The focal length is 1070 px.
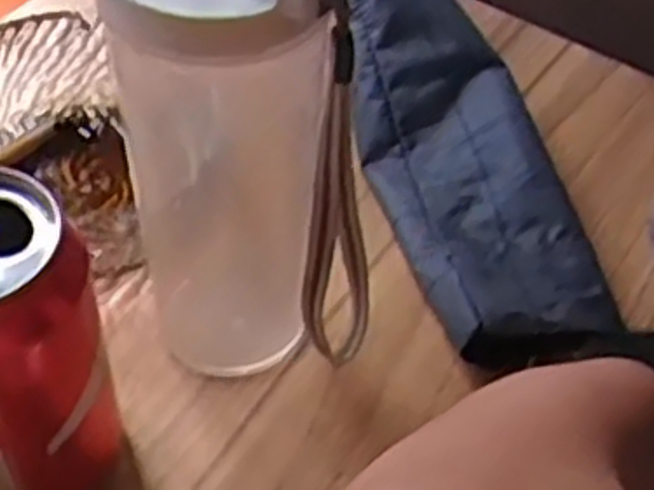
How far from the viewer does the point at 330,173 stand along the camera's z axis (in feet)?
1.079

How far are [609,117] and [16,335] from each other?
1.033 ft

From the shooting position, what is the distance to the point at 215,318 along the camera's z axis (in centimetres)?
43.4

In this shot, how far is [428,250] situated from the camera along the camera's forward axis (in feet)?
1.432

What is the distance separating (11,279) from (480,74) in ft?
0.875

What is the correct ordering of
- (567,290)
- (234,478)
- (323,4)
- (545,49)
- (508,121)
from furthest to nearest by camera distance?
(545,49)
(508,121)
(567,290)
(234,478)
(323,4)

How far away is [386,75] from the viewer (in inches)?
19.50

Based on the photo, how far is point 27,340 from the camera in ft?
1.049

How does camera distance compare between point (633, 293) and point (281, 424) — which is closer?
point (281, 424)

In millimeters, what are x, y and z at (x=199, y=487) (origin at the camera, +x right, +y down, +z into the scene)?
(-45, 86, 381)

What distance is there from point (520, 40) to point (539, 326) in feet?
0.723

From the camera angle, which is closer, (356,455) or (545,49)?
(356,455)

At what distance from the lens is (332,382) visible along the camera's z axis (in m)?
0.408

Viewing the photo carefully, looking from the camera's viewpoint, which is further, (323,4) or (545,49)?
(545,49)

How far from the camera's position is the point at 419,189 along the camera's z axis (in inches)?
18.40

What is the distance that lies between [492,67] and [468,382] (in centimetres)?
16.5

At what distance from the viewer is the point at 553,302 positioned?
420 mm

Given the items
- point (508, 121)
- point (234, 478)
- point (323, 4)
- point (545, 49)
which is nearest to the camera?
point (323, 4)

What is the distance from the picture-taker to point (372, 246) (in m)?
0.465

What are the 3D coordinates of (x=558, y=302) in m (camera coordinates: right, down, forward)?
(0.092, 0.023, 0.420)

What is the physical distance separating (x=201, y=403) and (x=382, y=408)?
2.72 inches

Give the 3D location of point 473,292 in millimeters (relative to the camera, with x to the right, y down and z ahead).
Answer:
(57, 18, 411)

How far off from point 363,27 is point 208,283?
0.153 meters
